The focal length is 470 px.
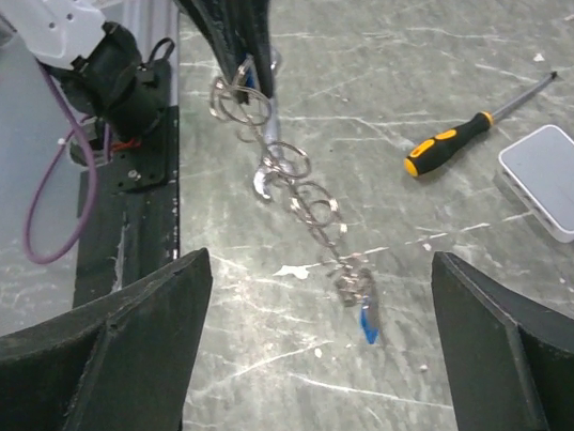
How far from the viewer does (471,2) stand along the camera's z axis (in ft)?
1.802

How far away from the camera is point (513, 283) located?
39.7cm

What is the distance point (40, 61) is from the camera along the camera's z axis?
1.565 feet

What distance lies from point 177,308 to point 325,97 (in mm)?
462

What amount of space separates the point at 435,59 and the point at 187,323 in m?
0.493

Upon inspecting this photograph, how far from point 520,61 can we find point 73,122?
0.500m

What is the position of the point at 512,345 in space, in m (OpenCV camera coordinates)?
(0.039, 0.023, 0.077)

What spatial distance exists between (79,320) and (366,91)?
1.605 feet

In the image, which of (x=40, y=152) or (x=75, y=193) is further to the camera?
(x=40, y=152)

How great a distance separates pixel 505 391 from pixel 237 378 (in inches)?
15.17

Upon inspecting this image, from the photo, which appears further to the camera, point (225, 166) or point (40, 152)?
point (40, 152)

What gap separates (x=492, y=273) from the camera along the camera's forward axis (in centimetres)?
40.7

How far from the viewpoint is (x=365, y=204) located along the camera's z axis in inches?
18.69

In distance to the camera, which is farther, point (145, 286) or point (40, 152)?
point (40, 152)

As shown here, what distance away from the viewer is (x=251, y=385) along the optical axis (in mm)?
432

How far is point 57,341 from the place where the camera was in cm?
8.4

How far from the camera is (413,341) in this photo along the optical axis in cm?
40.4

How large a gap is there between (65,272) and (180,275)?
473 millimetres

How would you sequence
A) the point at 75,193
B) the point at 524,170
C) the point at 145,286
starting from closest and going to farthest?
the point at 145,286 < the point at 524,170 < the point at 75,193

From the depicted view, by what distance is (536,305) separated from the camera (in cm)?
9.2

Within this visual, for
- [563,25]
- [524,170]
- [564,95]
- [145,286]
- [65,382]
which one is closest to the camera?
[65,382]

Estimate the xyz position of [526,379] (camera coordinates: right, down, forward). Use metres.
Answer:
(0.039, 0.027, 0.072)

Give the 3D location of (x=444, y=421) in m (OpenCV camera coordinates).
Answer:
(0.129, 0.169, 0.370)
